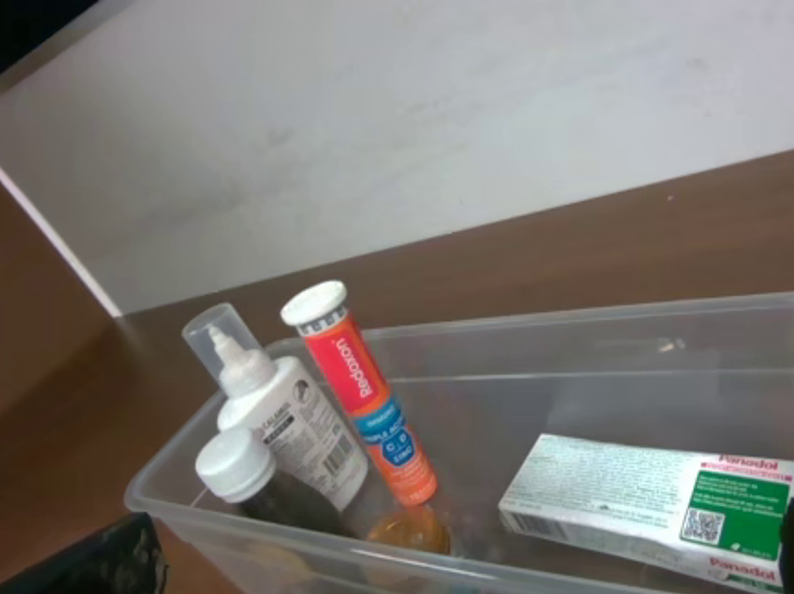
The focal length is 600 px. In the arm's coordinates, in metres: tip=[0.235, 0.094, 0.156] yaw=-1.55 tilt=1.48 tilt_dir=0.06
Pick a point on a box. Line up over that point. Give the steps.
Box: pixel (654, 509)
Going straight down, the gripper lands: below the picture
Offset right in the picture ≈ 0.035 m
Offset up in the picture ≈ 0.109 m
Picture right, in the arm's axes = (cos(yaw), sin(yaw)) = (cos(-1.55), sin(-1.55)) = (0.021, -1.000)
Picture up, in the arm's axes = (-sin(yaw), cos(yaw)) = (1.000, 0.021)
Move = offset right · picture right + offset up · picture up = 0.035 · (0.021, -1.000) + 0.109 · (1.000, 0.021) = (0.110, -0.033) m
Goal = tip + move = (0.235, 0.094) + (0.110, -0.033) = (0.345, 0.061) m
Length of the move = √(0.110² + (-0.033)²) = 0.115 m
Lined up to begin with (within 0.02 m)? 0.115 ≥ 0.02, so no
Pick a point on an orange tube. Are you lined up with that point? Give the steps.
Orange tube: pixel (355, 412)
Going straight down, the gripper lands: below the picture
Offset right in the picture ≈ -0.094 m
Offset up in the picture ≈ 0.188 m
Picture right, in the arm's axes = (cos(yaw), sin(yaw)) = (cos(-1.55), sin(-1.55)) = (0.021, -1.000)
Picture up, in the arm's axes = (-sin(yaw), cos(yaw)) = (1.000, 0.021)
Move = offset right · picture right + offset up · picture up = -0.094 · (0.021, -1.000) + 0.188 · (1.000, 0.021) = (0.186, 0.098) m
Goal = tip + move = (0.235, 0.094) + (0.186, 0.098) = (0.421, 0.192) m
Length of the move = √(0.186² + 0.098²) = 0.210 m
Lined up (within 0.02 m)? 0.210 ≥ 0.02, so no
